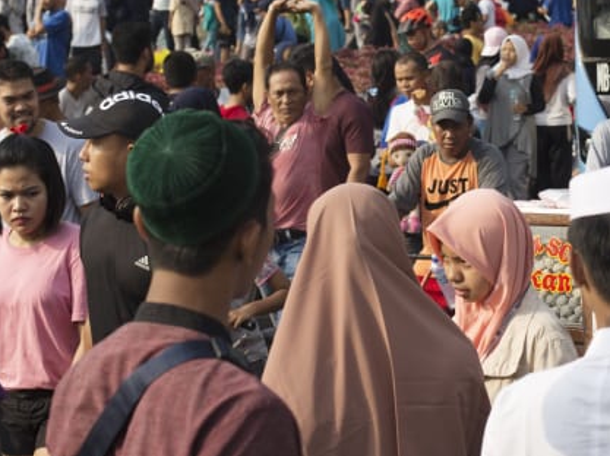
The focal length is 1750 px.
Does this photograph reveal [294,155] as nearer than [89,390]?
No

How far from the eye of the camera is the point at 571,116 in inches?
539

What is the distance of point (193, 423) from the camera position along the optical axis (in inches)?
96.1

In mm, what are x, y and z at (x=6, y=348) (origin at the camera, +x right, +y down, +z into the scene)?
(-1001, 405, 5906)

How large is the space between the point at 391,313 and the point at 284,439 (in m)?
1.44

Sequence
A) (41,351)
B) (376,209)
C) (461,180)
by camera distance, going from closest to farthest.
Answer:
1. (376,209)
2. (41,351)
3. (461,180)

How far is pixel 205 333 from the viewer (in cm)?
261

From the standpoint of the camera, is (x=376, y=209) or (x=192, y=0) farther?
(x=192, y=0)

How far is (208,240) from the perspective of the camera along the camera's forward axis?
8.66 feet

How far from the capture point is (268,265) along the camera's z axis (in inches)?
257

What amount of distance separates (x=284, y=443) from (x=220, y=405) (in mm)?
106

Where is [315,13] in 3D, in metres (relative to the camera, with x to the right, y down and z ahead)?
(0.05, -1.14, 9.29)

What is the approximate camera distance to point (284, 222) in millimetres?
8539

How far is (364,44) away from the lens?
27.9 m

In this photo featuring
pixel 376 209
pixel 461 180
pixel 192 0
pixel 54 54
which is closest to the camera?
pixel 376 209

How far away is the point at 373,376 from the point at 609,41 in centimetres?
729

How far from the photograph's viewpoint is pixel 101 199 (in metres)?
5.55

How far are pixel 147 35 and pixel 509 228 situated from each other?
5071 millimetres

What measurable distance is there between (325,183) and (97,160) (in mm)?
3312

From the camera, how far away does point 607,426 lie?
2.93 metres

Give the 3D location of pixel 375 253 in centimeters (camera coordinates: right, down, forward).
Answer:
(16, 6, 386)

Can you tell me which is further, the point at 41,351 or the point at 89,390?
the point at 41,351

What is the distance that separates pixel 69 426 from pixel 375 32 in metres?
22.7
